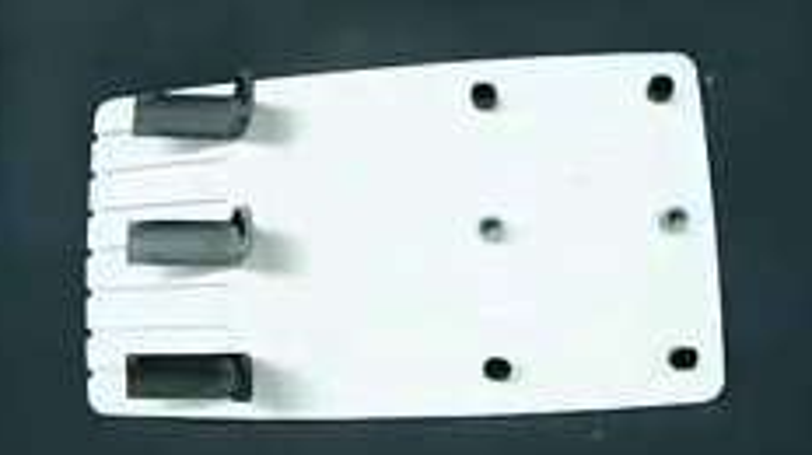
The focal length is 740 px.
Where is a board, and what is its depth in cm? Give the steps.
Position in the image: (456, 257)
Endpoints: (391, 66), (407, 416)
Apparent span = sqrt((407 - 391)**2 + (416 - 66)**2) = 350 px
True span ~ 16.0 cm
Distance = focal length * true span / apparent span = 740 * 16.0 / 350 = 33.8 cm
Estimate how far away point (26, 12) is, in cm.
37.9
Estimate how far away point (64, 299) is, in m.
0.350
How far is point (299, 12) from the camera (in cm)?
35.6
